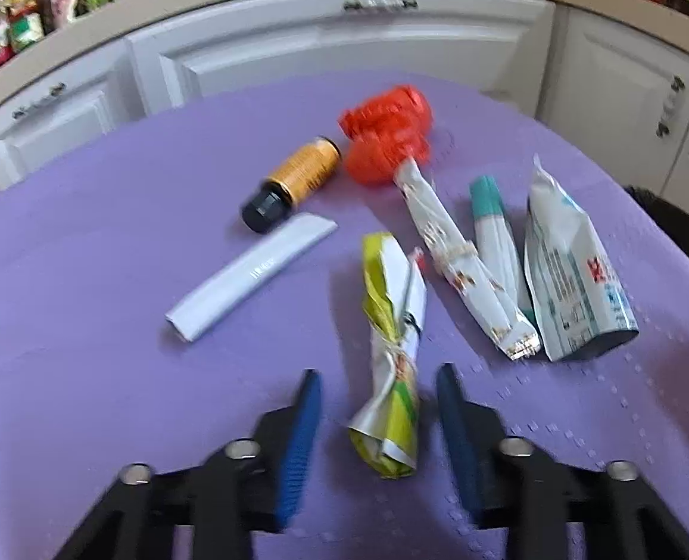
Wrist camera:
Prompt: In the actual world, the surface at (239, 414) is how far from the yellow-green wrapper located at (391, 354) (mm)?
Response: 59 mm

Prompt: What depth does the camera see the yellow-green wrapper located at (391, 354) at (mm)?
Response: 116 mm

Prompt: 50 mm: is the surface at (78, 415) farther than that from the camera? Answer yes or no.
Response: Yes

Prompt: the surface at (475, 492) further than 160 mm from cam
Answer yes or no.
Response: No

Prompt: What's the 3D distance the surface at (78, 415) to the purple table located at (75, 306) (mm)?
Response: 70 mm

